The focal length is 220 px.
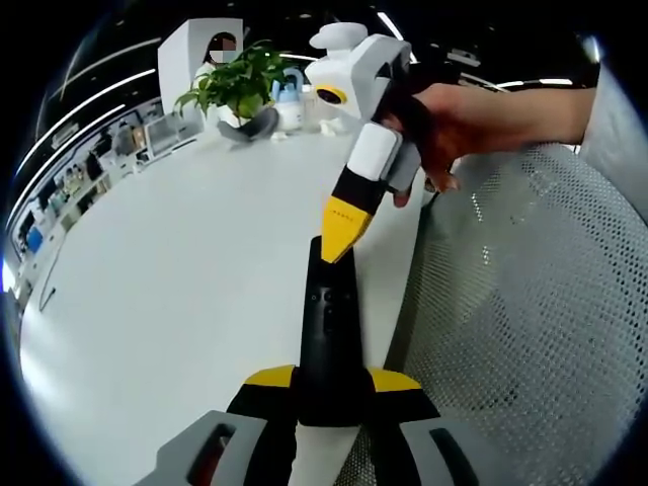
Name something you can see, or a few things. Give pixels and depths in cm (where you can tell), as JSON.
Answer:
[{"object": "slim black remote control", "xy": [329, 335], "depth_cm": 12.7}, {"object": "round white worktop", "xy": [173, 263], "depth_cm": 19.0}, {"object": "green leafy potted plant", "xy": [238, 86]}]

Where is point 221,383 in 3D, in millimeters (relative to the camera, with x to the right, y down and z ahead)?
(-79, 84, 115)

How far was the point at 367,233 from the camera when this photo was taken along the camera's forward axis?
0.217 meters

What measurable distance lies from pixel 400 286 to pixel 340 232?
7.2 centimetres

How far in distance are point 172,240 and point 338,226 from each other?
225mm

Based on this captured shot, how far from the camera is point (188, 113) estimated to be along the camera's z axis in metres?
1.876

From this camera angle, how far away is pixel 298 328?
0.485ft

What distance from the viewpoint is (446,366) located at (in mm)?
121

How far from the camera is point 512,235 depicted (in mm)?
121

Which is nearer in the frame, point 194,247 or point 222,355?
point 222,355

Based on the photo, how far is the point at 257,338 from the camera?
14.1 cm

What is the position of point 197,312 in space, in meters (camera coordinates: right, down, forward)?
(-0.118, 0.044, 0.152)

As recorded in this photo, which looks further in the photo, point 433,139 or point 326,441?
point 433,139

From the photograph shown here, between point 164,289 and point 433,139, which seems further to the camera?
point 164,289

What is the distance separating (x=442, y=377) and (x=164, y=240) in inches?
13.14

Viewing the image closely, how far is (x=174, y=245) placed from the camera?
8.26 inches

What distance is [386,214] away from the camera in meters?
0.242

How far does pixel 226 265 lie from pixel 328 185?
0.178 m
